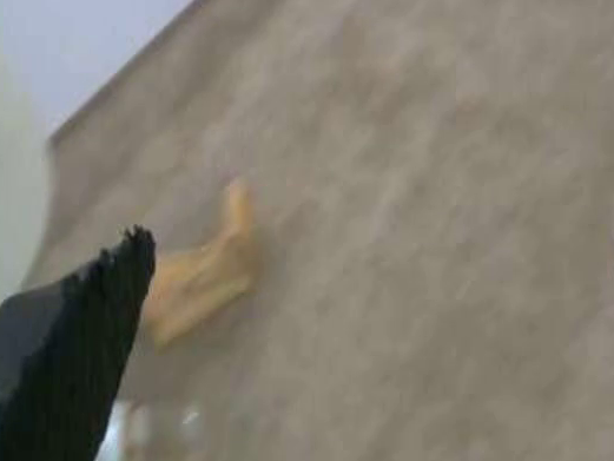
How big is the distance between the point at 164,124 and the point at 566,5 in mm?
651

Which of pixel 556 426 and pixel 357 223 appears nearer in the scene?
pixel 556 426

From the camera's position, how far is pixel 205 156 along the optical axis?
853 mm

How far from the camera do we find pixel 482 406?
1.934ft

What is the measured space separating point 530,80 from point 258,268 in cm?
44.9

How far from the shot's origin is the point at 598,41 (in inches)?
33.45

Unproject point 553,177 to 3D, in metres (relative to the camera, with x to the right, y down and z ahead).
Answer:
(0.321, -0.052, 0.731)

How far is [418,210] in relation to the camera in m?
0.737

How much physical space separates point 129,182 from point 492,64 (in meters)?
0.553

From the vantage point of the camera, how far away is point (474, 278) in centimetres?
67.1

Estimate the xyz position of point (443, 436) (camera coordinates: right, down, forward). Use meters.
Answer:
(0.141, 0.159, 0.580)

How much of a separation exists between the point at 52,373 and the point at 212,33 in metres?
0.967

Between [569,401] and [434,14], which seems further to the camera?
[434,14]

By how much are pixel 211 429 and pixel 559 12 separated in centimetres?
71.3

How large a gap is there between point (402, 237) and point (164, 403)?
319 mm

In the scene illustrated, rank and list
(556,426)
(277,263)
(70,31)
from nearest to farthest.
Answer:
(556,426) < (277,263) < (70,31)

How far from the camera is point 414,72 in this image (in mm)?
877

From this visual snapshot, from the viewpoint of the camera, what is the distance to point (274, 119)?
0.871 m

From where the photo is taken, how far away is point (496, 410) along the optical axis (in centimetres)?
58.4

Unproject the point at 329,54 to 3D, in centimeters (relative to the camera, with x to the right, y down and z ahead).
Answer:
(3.8, -21.1, 93.1)

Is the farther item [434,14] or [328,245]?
[434,14]

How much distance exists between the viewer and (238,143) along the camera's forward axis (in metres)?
0.855

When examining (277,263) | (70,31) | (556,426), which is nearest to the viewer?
(556,426)
